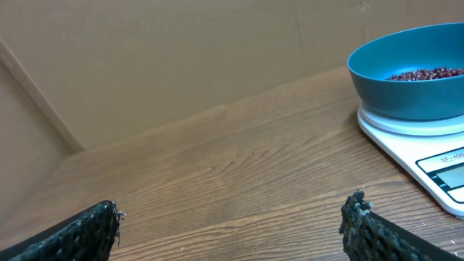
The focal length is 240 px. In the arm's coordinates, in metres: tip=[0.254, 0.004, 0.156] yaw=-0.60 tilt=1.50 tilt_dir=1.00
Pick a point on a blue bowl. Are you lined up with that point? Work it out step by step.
Blue bowl: at (425, 47)
Going straight down, the gripper lands: below the picture
Offset right in the picture ≈ 0.268 m
Offset up in the picture ≈ 0.291 m
Picture right, in the arm's axes = (cos(yaw), sin(yaw)) = (cos(-0.60), sin(-0.60)) = (0.825, -0.565)
Picture up, in the arm's axes = (-sin(yaw), cos(yaw)) = (0.565, 0.825)
Move = offset right · picture right + offset up · picture up = 0.268 · (0.825, -0.565) + 0.291 · (0.565, 0.825) = (0.386, 0.089) m
New position = tip + move = (0.254, 0.004) + (0.386, 0.089) = (0.640, 0.093) m
Length of the move = √(0.386² + 0.089²) = 0.396 m
Lined up (within 0.02 m)? 0.396 ≥ 0.02, so no
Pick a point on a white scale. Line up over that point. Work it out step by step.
White scale: at (423, 143)
Going straight down, the gripper lands: below the picture
Offset right in the picture ≈ 0.183 m
Offset up in the picture ≈ 0.159 m
Picture right, in the arm's axes = (cos(yaw), sin(yaw)) = (cos(-0.60), sin(-0.60)) = (0.825, -0.565)
Picture up, in the arm's axes = (-sin(yaw), cos(yaw)) = (0.565, 0.825)
Move = offset right · picture right + offset up · picture up = 0.183 · (0.825, -0.565) + 0.159 · (0.565, 0.825) = (0.241, 0.028) m
New position = tip + move = (0.254, 0.004) + (0.241, 0.028) = (0.495, 0.032) m
Length of the move = √(0.241² + 0.028²) = 0.243 m
Lined up before the move (within 0.02 m)? 0.243 ≥ 0.02, so no
